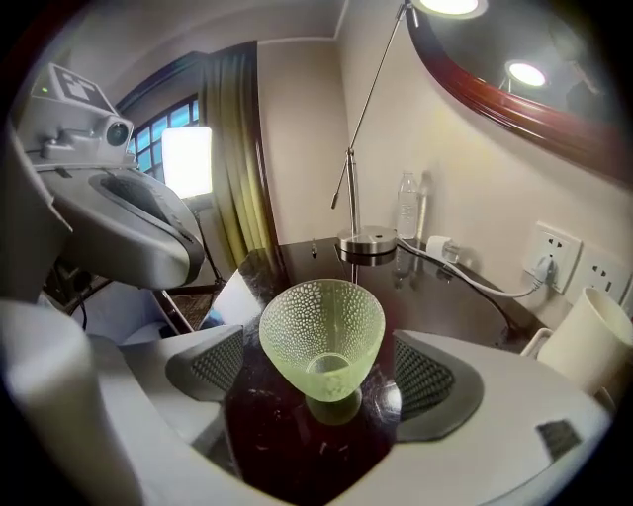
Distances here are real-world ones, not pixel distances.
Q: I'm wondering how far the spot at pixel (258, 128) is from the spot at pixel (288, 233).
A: roughly 74.6 cm
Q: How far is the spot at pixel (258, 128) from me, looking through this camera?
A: roughly 74.2 cm
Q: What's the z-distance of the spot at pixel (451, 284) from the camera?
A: roughly 22.5 cm
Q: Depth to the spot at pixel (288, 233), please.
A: roughly 106.4 cm
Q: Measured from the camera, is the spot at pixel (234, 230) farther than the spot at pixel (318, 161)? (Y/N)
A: Y
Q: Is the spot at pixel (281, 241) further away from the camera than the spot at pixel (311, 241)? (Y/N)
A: Y
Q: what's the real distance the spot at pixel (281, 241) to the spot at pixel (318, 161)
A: roughly 62.1 cm
